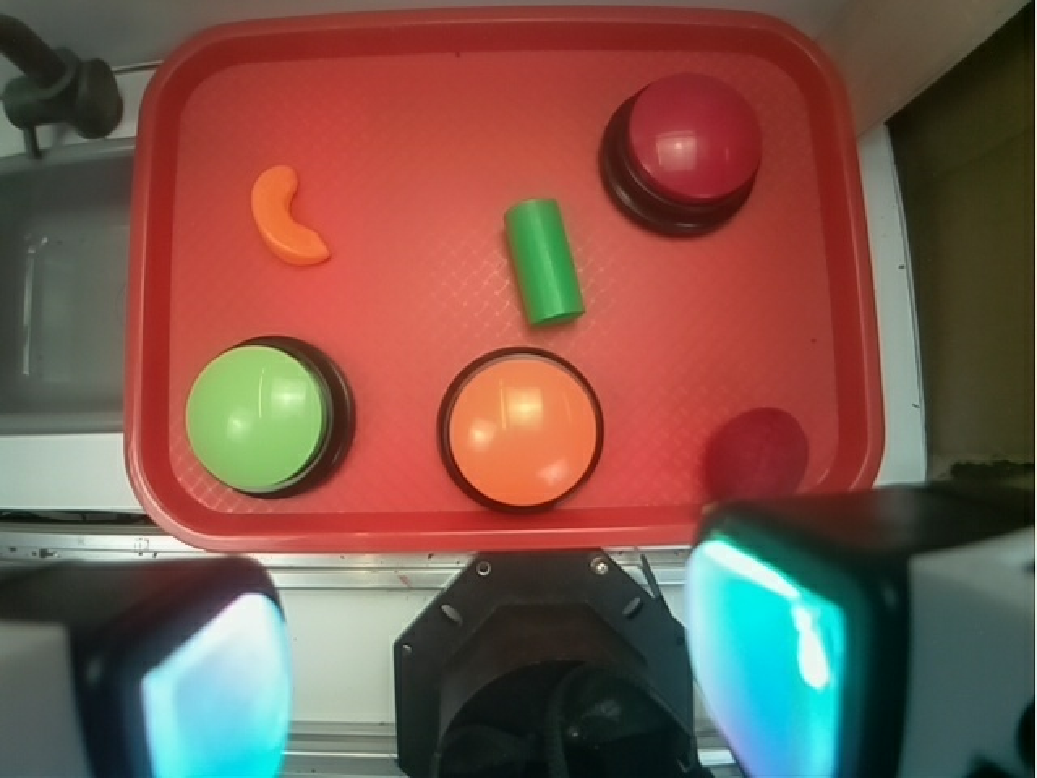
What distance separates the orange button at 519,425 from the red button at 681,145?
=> Just about 17.1 cm.
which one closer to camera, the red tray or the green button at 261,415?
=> Closer: the green button
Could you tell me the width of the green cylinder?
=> The green cylinder: about 3.2 cm.
